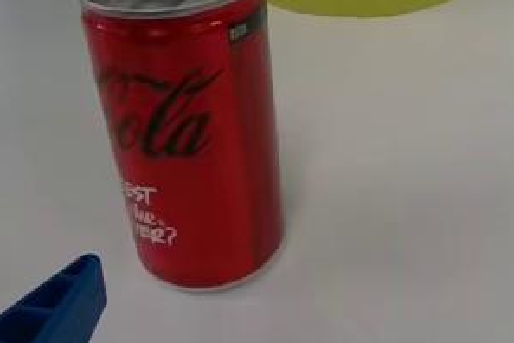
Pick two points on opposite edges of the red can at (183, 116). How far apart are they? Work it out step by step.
True span ≈ 4.8 cm
Edges: (109, 129), (273, 102)
Span in the image = √((273 − 109)² + (129 − 102)²) = 166 px
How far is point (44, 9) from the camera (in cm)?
43.2
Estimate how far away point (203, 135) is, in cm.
19.1
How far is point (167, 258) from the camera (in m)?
0.214
